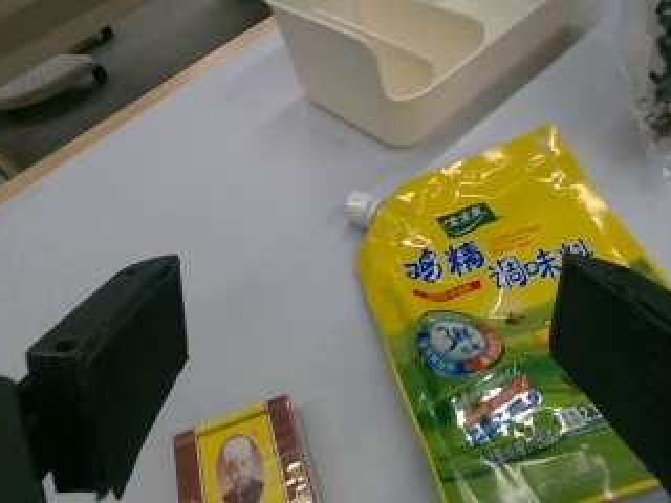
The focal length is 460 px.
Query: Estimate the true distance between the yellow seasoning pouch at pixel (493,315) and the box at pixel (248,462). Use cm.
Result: Around 13.8 cm.
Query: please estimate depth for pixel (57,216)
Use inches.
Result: Around 14.0 in.
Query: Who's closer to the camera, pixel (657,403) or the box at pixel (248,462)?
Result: Pixel (657,403).
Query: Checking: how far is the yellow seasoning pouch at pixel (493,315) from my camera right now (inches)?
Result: Around 9.2 in.
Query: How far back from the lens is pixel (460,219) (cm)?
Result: Around 28.1 cm.
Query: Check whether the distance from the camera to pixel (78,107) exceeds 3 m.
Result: Nope.
